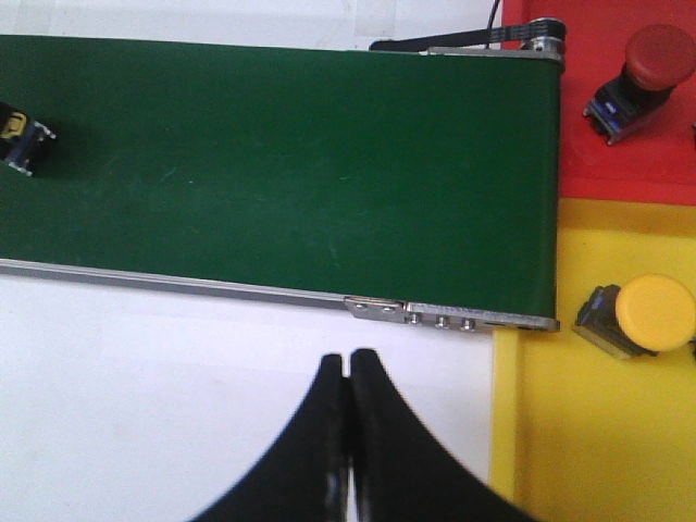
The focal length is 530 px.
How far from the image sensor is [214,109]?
12.75 inches

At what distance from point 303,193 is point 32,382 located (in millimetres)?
232

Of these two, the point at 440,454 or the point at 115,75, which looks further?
the point at 115,75

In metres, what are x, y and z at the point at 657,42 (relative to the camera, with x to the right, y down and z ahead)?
(0.173, -0.113, 0.298)

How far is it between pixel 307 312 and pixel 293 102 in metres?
0.14

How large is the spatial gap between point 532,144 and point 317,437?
0.857 feet

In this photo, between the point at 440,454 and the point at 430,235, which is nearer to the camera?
the point at 440,454

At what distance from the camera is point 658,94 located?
316mm

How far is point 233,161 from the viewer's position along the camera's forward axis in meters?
0.32

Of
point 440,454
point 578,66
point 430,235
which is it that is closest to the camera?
point 440,454

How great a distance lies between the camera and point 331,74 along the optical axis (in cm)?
32.2

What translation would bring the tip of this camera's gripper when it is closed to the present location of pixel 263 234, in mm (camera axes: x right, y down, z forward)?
(-48, -40, 186)

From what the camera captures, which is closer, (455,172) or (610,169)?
(455,172)

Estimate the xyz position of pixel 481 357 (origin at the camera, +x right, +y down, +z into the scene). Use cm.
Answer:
(8.7, 6.9, 34.2)

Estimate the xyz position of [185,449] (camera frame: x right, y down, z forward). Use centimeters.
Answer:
(-10.2, 12.9, 34.6)

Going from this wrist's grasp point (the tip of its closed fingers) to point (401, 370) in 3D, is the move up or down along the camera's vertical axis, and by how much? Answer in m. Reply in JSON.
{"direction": "down", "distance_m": 0.047}

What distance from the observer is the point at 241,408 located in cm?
34.9

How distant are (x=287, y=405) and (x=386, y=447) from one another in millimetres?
283

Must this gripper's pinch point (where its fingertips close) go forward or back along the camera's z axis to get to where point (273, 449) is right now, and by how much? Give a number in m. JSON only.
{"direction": "back", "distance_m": 0.039}

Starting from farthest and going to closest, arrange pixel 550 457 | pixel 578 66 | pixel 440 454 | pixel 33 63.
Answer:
pixel 578 66
pixel 33 63
pixel 550 457
pixel 440 454

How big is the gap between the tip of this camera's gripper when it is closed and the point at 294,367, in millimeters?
243

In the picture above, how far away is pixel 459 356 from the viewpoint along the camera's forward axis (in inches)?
13.53

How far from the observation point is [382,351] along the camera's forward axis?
0.35 m

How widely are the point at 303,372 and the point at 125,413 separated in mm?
121

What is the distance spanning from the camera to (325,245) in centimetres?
29.8

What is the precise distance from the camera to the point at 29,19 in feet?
1.45

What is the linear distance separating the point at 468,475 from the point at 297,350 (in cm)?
29.2
